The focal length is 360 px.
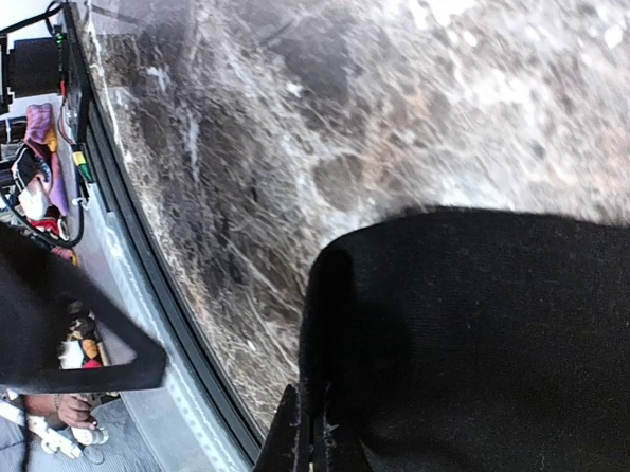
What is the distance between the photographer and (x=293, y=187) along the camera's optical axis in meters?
0.11

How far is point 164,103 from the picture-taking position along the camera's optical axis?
0.510 feet

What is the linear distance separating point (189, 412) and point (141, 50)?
0.806ft

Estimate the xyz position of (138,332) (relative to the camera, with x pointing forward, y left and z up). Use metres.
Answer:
(0.119, 0.065, -0.035)

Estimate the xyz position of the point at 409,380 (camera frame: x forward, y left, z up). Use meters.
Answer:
(0.083, -0.023, -0.036)

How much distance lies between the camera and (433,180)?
76mm

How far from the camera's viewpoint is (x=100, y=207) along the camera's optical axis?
0.28 metres

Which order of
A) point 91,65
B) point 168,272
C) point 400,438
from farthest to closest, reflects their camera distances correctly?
1. point 91,65
2. point 168,272
3. point 400,438

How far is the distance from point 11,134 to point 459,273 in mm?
689

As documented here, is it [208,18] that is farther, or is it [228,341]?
[228,341]

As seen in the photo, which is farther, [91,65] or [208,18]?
[91,65]

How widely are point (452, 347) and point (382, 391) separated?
0.081 ft

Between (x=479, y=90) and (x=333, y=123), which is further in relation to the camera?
(x=333, y=123)

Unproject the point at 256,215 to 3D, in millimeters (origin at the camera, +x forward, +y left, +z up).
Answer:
(123, 20, 7)

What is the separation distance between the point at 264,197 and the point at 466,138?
0.228ft

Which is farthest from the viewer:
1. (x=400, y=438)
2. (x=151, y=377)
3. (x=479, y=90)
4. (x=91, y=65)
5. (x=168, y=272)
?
(x=91, y=65)

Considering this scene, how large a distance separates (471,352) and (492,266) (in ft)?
0.07

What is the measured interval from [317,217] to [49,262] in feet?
0.38

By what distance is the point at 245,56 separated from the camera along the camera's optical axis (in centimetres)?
10.8

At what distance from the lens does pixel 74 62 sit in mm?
260

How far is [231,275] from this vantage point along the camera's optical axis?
0.14m

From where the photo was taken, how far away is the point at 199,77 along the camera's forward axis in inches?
5.12

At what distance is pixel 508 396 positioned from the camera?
2.57 inches
